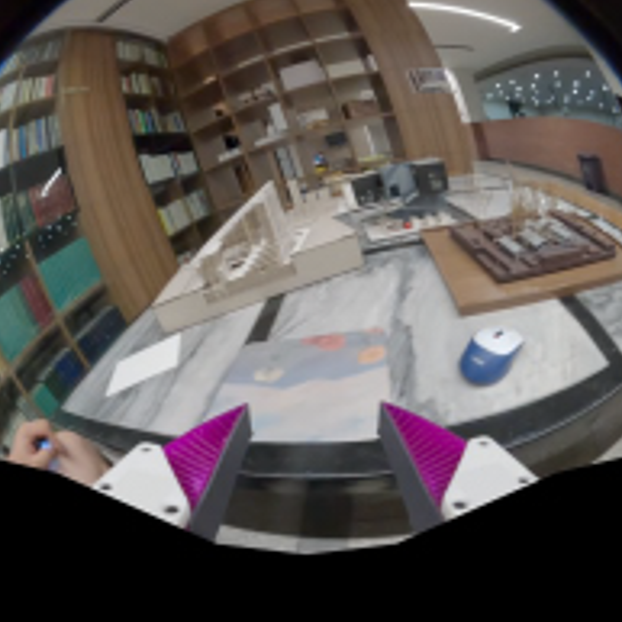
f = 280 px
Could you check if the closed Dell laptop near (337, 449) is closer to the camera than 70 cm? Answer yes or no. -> no closed Dell laptop in view
Depth reading at the marble-patterned table near (194, 378) (cm)? -> 47 cm
The spot at pixel (317, 365) vs the spot at pixel (472, 101), which is nearer the lens? -> the spot at pixel (317, 365)
